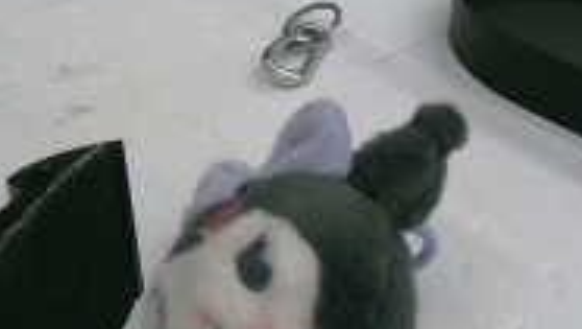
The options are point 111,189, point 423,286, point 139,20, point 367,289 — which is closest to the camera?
point 111,189

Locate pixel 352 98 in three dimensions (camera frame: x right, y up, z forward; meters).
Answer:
(0.027, 0.028, 0.291)

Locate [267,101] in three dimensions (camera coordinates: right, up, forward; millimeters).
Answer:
(-9, 27, 289)

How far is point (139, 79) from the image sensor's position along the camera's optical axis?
0.302 meters

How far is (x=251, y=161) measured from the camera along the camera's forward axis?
258mm

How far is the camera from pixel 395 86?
0.300m

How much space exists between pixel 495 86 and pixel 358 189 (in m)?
0.150

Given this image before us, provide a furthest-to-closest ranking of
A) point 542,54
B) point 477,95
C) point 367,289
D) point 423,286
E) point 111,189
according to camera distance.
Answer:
point 477,95
point 542,54
point 423,286
point 367,289
point 111,189

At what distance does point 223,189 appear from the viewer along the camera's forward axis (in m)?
0.178

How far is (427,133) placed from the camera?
180mm

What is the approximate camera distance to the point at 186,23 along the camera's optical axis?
0.344m

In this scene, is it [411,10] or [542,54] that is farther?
[411,10]

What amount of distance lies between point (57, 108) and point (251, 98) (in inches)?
3.02

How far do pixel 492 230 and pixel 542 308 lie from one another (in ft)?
0.115

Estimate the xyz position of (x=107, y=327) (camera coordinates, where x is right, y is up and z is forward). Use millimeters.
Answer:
(-22, -20, 89)

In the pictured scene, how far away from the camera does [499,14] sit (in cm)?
35.2

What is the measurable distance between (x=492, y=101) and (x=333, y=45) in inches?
3.30

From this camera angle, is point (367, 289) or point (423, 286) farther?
point (423, 286)

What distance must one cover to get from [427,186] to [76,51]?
20.9cm

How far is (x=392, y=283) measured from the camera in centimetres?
15.0

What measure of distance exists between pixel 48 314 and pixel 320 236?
78 mm

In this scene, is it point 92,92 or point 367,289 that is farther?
point 92,92

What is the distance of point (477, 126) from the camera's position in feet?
0.904
